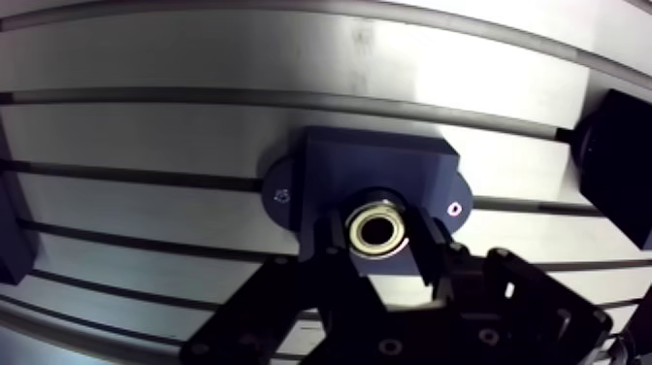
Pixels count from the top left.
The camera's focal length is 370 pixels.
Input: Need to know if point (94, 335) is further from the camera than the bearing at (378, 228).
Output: Yes
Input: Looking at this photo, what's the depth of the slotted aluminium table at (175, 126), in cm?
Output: It's about 19.1 cm away.
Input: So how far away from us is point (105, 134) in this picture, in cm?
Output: The camera is 19.3 cm from point (105, 134).
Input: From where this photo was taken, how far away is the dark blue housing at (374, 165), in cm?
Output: It's about 17.4 cm away.
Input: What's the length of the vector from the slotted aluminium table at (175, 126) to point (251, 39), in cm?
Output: Roughly 6.3 cm in a straight line.
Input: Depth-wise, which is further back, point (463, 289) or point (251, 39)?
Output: Point (251, 39) is the farther one.
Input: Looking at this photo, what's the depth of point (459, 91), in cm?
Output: That's 18.0 cm.
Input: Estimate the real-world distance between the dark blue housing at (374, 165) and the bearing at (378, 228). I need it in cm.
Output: About 3.1 cm.
